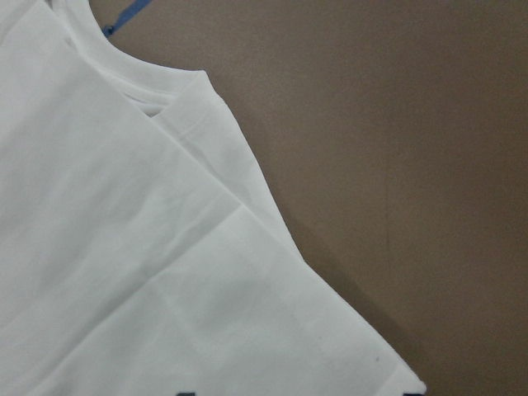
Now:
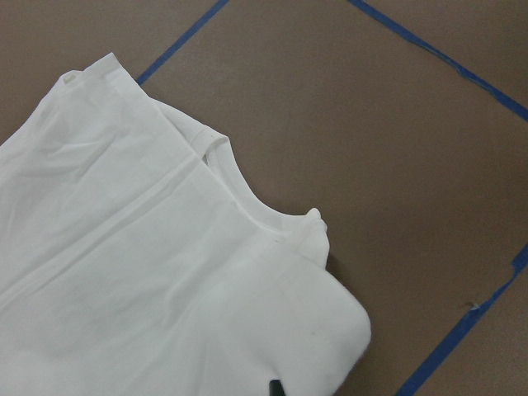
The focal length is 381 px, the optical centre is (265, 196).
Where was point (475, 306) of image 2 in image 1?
out of view
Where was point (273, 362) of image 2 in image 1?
out of view
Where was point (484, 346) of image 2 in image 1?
out of view
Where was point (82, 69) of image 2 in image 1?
out of view
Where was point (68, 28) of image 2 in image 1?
out of view
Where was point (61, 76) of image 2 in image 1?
out of view
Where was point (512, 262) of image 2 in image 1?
out of view
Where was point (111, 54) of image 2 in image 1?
out of view
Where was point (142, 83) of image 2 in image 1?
out of view
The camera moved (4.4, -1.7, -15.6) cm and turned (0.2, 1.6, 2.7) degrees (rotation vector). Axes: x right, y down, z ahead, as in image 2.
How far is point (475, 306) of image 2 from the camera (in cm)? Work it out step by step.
Same point in image 1: out of view, so can't triangulate
Depth by eye ≈ 30.9 cm
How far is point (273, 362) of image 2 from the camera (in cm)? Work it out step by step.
Same point in image 1: out of view, so can't triangulate
Depth by eye ≈ 28.8 cm
